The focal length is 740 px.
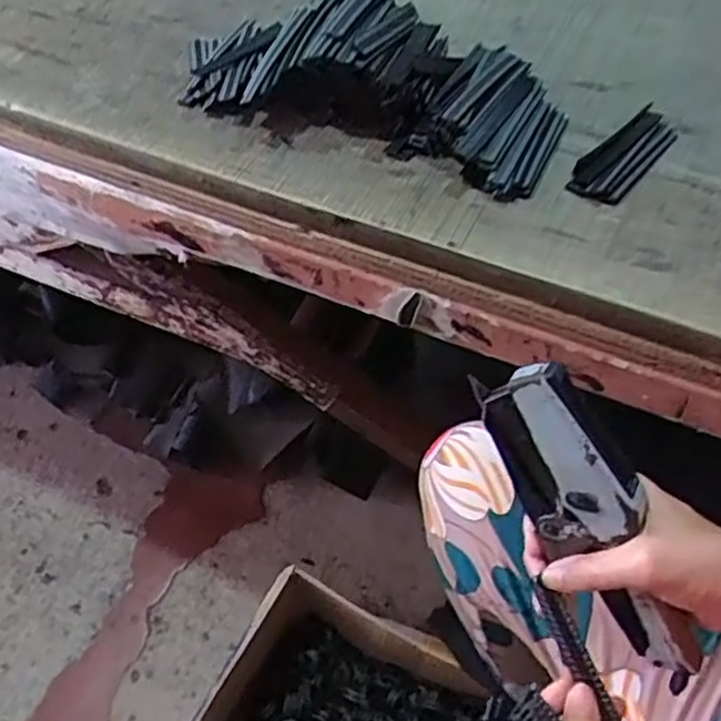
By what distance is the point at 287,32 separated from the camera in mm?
536

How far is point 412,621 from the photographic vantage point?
120.0cm

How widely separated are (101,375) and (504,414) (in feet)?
3.843

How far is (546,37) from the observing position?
0.676 meters

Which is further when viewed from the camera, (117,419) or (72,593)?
(117,419)

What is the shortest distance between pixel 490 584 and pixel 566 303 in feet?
0.758

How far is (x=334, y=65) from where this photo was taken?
0.519 metres

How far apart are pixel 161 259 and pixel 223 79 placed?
0.157 m

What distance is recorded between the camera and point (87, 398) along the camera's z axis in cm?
139.8

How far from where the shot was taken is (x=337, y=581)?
1201 mm

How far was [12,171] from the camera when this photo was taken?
2.026 ft

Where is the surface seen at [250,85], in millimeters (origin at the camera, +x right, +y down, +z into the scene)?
(-81, -201, 538)

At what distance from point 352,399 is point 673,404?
0.285 meters

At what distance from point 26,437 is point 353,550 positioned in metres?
0.653

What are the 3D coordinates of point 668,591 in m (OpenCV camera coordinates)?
(0.151, 0.113, 0.360)

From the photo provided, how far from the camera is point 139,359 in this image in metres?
1.347

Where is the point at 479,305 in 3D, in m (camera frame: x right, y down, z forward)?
(0.080, -0.037, 0.494)

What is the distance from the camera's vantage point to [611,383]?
0.488 m

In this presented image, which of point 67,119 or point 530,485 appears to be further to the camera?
point 67,119

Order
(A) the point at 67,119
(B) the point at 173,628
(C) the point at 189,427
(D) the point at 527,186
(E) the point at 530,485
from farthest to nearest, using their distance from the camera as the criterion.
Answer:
(C) the point at 189,427 > (B) the point at 173,628 > (A) the point at 67,119 > (D) the point at 527,186 > (E) the point at 530,485

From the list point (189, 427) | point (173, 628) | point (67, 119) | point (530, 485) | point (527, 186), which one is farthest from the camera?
point (189, 427)

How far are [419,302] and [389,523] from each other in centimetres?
80.6
